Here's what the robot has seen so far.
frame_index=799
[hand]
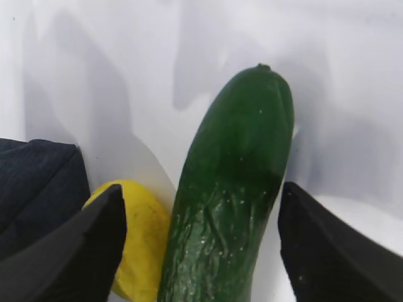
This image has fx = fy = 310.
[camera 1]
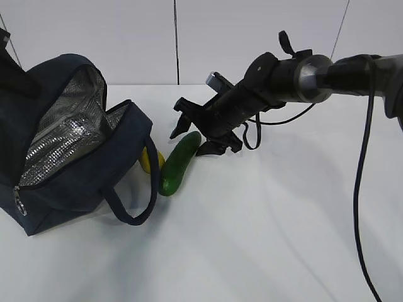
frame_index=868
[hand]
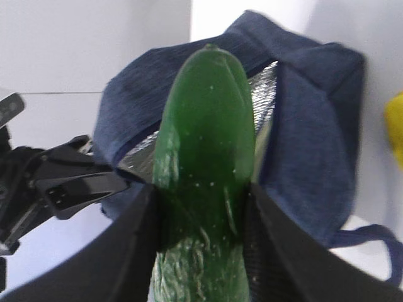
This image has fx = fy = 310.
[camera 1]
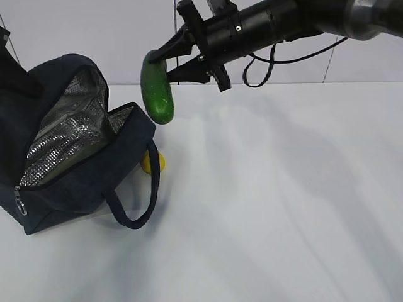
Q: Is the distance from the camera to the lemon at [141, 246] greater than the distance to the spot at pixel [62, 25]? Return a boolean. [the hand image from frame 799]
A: False
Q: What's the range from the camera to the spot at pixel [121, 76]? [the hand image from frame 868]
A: 7.9 inches.
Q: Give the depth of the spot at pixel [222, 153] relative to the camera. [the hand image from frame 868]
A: 4.0 inches.
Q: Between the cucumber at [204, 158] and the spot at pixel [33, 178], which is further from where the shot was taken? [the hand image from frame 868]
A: The spot at pixel [33, 178].
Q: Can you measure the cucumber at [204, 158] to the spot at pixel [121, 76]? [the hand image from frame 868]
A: 4.8 inches.
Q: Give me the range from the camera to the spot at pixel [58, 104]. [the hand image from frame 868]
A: 36.3 inches.
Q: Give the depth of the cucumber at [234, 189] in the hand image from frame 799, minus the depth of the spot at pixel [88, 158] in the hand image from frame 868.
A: -6.7 inches.
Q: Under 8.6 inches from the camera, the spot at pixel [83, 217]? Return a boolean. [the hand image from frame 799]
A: True
